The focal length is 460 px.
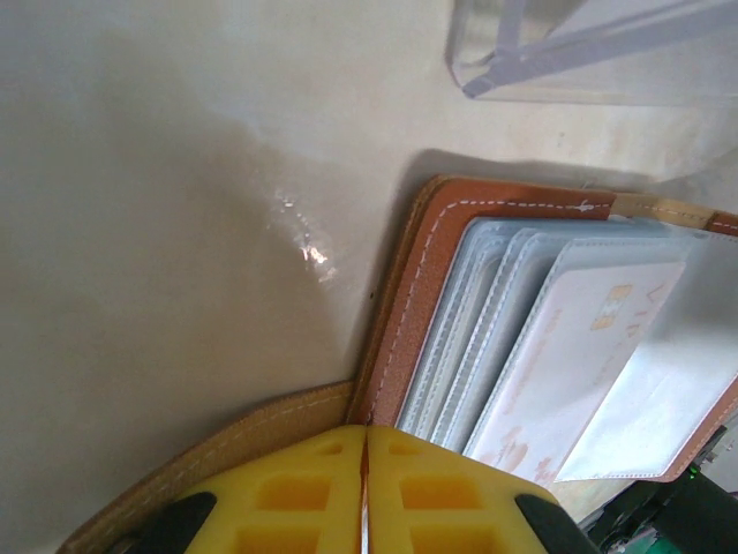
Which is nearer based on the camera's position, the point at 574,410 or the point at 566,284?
the point at 566,284

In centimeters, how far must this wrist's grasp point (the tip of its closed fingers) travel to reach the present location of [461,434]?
2.2

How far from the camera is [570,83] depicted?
8.1 cm

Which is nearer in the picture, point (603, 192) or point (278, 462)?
point (278, 462)

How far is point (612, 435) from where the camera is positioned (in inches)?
5.81

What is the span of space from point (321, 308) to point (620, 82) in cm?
7.4

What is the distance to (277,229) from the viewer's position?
6.3cm

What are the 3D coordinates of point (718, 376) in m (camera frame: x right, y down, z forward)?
(0.120, 0.032, 0.151)

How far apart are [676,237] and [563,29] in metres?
0.059

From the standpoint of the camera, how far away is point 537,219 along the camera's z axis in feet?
0.282

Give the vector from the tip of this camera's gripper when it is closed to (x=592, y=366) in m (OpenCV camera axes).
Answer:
(0.056, -0.013, 0.017)

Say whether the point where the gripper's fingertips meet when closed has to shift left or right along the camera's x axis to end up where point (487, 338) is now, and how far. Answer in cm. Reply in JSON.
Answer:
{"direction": "right", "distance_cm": 2.3}

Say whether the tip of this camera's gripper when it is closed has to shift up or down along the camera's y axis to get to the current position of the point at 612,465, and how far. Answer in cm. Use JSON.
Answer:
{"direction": "down", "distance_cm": 3.2}

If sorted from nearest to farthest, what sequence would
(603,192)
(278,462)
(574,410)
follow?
(278,462) < (603,192) < (574,410)

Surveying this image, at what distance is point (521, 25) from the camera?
0.224 feet

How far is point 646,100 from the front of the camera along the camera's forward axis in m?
0.097

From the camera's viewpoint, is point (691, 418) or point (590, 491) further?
point (590, 491)

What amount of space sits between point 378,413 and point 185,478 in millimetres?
36

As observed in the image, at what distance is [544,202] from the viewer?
86 millimetres

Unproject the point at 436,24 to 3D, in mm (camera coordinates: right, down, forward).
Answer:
(10, -34, 61)

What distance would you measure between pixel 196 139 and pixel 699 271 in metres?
0.129

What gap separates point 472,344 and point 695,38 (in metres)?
0.080

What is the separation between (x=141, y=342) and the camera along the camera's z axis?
0.060 metres

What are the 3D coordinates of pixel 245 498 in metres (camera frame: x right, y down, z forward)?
(-0.016, 0.030, 0.063)

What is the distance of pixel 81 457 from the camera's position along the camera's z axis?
6.4cm

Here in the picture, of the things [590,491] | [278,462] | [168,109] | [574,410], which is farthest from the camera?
[590,491]

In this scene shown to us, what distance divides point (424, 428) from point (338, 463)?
2.8 centimetres
